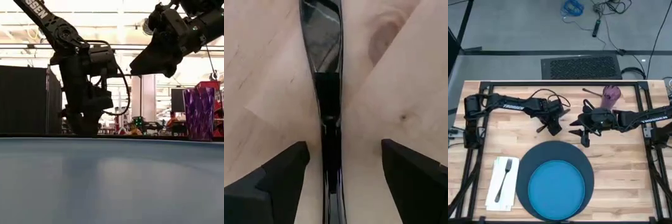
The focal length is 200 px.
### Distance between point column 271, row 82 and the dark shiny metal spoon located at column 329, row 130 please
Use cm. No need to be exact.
4 centimeters

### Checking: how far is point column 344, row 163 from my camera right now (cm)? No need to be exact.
11 centimeters

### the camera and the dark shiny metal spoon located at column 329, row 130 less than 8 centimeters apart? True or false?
False

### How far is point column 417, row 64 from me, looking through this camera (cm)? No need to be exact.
11 centimeters

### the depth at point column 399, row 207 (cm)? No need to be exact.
8 centimeters

